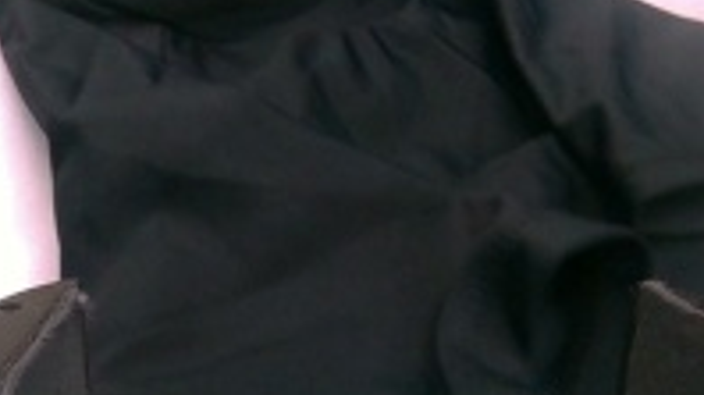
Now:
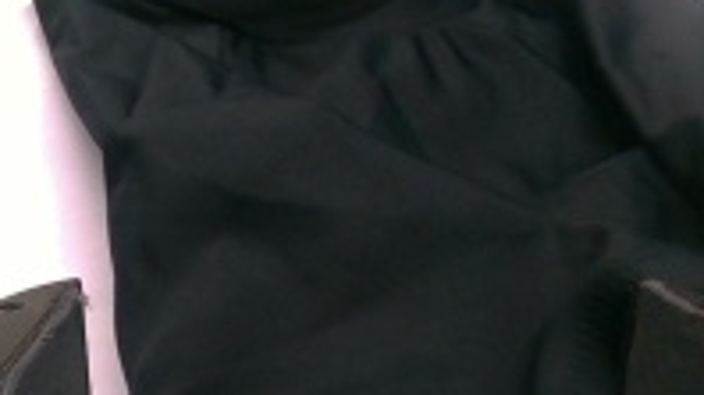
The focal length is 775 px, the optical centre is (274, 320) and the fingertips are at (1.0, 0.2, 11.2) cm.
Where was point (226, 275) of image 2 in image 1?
[161, 246]
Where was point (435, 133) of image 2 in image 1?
[361, 121]
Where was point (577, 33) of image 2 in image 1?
[496, 31]
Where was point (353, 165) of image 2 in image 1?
[278, 146]
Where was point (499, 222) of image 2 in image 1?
[410, 196]
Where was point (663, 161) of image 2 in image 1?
[570, 145]
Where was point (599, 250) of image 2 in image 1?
[494, 217]
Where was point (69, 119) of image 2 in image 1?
[18, 108]
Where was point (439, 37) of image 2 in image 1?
[367, 34]
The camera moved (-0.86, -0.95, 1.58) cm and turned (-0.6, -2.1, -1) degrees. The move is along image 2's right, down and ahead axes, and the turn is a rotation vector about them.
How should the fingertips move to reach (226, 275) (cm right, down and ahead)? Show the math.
Same point in image 1: (161, 246)
Lens distortion: small
Corrected for the turn = (161, 246) rotated by (0.6, 2.1, 1) degrees = (191, 236)
Shift in y = 236 - 275 = -39 px
Pixels from centre = 236 - 320 = -84 px
Depth = (focal length * move down - pixels from centre * move ahead) / shift = (775 * (-0.95) - (-84) * 1.58) / (-39) = (-736.25 - (-132.72)) / (-39) = -603.53 / (-39) = 15.5 cm
Right of the camera = (x - centre x) * depth / focal length = (226 - 274) * 15.5 / 775 = -1.0 cm
Down from the camera = (y - centre y) * depth / focal length = (275 - 320) * 15.5 / 775 = -0.9 cm
Offset = (right, down, depth) - fingertips = (-1.0, -0.9, 15.5) - (1.0, 0.2, 11.2) = (-2.0, -1.1, 4.3) cm
Between the fingers? no
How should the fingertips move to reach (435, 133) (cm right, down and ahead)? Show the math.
Same point in image 1: (361, 121)
Lens distortion: small
Corrected for the turn = (361, 121) rotated by (0.6, 2.1, 1) degrees = (394, 113)
Shift in x = 394 - 435 = -41 px
Pixels from centre = 394 - 274 = 120 px
Depth = (focal length * move right - pixels from centre * move ahead) / shift = (775 * (-0.86) - 120 * 1.58) / (-41) = (-666.5 - 189.6) / (-41) = -856.1 / (-41) = 20.9 cm
Right of the camera = (x - centre x) * depth / focal length = (435 - 274) * 20.9 / 775 = 4.3 cm
Down from the camera = (y - centre y) * depth / focal length = (133 - 320) * 20.9 / 775 = -5.0 cm
Offset = (right, down, depth) - fingertips = (4.3, -5.0, 20.9) - (1.0, 0.2, 11.2) = (3.3, -5.2, 9.7) cm
Between the fingers? no
